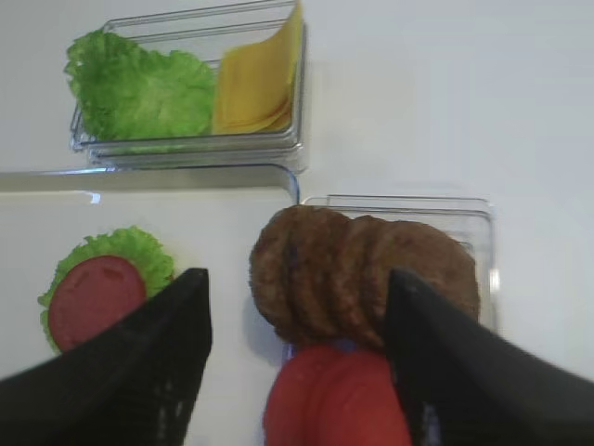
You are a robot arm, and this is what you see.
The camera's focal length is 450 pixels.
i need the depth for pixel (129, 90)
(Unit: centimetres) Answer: Approximately 41.5 cm.
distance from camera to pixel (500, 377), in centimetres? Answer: Approximately 6.8 cm.
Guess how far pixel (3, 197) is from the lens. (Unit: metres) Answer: Approximately 0.468 m.
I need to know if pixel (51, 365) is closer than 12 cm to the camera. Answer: Yep.
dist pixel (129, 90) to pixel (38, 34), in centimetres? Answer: Approximately 23.9 cm.
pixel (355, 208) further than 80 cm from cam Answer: Nope.
